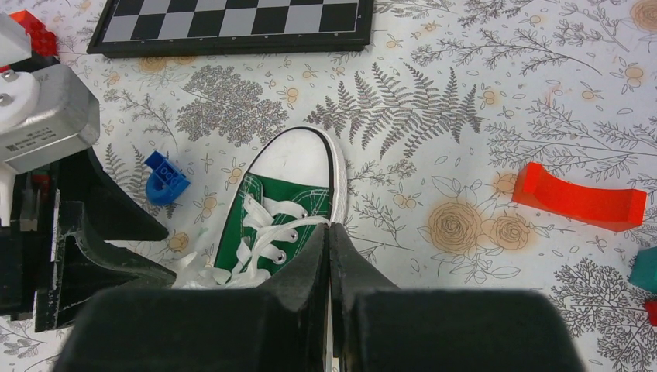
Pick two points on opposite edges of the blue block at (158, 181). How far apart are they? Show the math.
Actual size ≈ 3.6 cm
Edges: (145, 194), (174, 166)
Size in pixels = √((174 - 145)² + (194 - 166)²) = 40 px
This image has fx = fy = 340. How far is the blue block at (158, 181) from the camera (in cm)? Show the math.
Depth = focal length · actual size / size in pixels = 340 · 3.6 / 40 = 30.6 cm
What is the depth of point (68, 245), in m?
0.20
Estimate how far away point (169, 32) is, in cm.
36.0
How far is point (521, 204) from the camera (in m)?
0.26
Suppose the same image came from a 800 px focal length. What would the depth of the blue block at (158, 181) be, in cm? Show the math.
Depth = focal length · actual size / size in pixels = 800 · 3.6 / 40 = 72.0 cm
